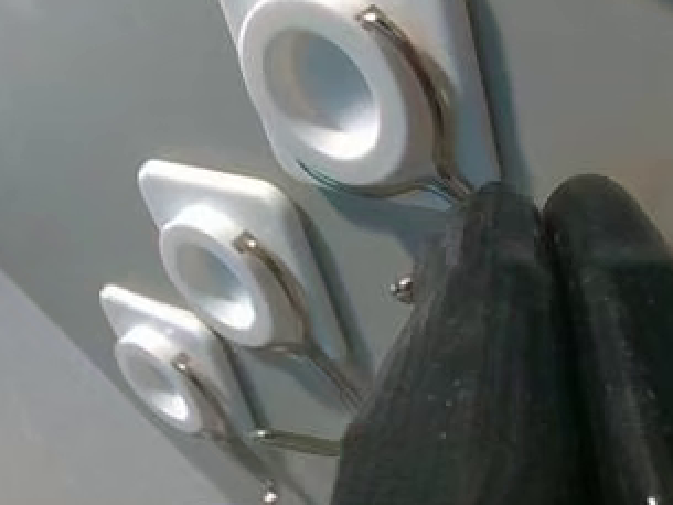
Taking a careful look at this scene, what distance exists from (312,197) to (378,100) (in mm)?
39

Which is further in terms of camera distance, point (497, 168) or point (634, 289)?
point (497, 168)

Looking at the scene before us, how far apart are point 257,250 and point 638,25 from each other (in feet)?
0.300

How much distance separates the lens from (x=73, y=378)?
303 millimetres

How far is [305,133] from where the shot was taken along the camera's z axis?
0.432 feet

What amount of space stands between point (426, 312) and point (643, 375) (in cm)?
1.9

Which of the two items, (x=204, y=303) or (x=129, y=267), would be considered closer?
(x=204, y=303)

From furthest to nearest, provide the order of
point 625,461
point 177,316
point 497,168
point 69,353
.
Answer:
point 69,353, point 177,316, point 497,168, point 625,461

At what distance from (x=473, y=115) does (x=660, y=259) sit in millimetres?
42

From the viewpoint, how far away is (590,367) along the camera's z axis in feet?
0.220

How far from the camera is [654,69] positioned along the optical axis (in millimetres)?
90

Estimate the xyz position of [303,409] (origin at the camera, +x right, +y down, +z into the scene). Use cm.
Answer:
(-0.6, 3.4, 20.2)

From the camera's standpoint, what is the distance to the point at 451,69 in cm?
11.1

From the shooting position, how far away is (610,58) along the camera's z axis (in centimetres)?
9.4

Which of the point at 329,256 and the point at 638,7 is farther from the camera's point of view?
the point at 329,256

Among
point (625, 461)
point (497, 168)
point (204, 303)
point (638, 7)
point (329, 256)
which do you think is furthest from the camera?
point (204, 303)

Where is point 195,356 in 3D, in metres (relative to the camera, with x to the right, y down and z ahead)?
(-0.031, 0.023, 0.213)

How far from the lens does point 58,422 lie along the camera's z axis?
1.134 feet

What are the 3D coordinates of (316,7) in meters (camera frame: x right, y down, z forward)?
(-0.002, -0.032, 0.115)

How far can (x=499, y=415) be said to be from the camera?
6.1 centimetres

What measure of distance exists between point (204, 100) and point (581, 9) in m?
0.082

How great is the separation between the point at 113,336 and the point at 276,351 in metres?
0.078

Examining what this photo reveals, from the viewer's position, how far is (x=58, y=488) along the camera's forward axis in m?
0.401
